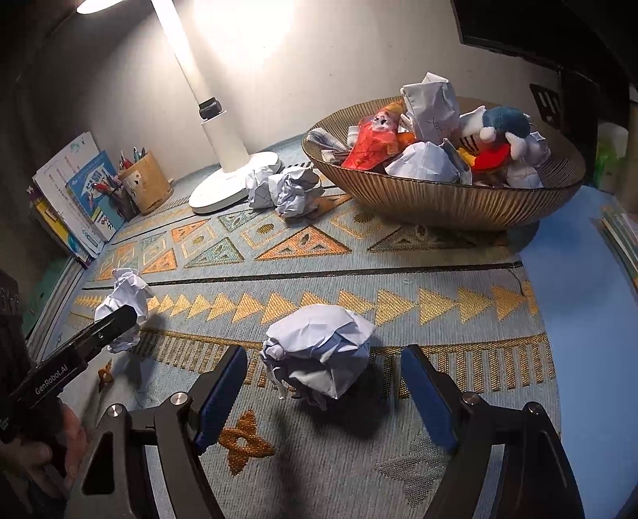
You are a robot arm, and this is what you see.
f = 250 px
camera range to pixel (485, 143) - 13.1cm
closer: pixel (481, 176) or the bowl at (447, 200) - the bowl at (447, 200)
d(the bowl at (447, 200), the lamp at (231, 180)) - 31.7cm
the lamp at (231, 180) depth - 32.9cm
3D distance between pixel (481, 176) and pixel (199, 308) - 25.8cm
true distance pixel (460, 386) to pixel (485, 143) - 16.8cm
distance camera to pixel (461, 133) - 14.8cm
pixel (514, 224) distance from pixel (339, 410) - 15.5cm
